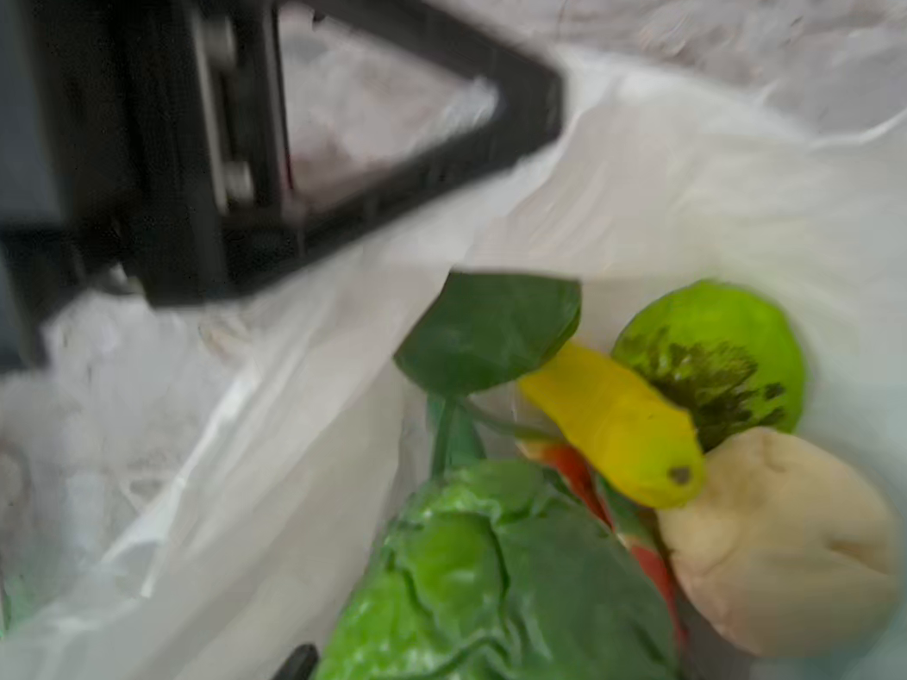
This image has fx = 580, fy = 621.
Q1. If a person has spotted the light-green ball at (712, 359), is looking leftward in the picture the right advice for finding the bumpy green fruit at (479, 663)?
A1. yes

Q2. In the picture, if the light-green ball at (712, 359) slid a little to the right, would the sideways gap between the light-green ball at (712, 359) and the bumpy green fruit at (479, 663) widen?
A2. yes

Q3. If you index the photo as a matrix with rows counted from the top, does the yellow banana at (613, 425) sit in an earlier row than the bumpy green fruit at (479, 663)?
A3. yes

